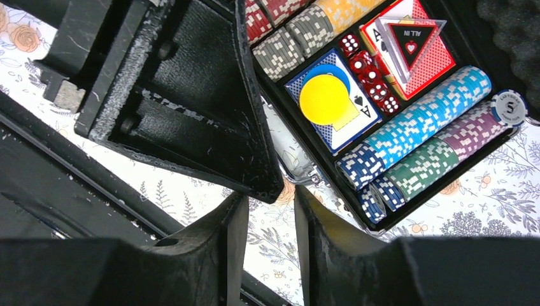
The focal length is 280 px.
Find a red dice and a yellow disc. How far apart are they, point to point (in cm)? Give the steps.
Red dice: pixel (349, 44), depth ≈ 28.2 cm
Yellow disc: pixel (325, 100), depth ≈ 27.6 cm
Offset in the image plane ≈ 6.5 cm
Depth offset = 28.2 - 27.6 = 0.6 cm
Distance = sqrt(offset in the image plane^2 + depth offset^2) = sqrt(6.5^2 + 0.6^2) = 6.5 cm
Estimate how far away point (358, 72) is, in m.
0.289
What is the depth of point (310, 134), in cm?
28.9
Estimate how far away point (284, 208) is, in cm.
33.1
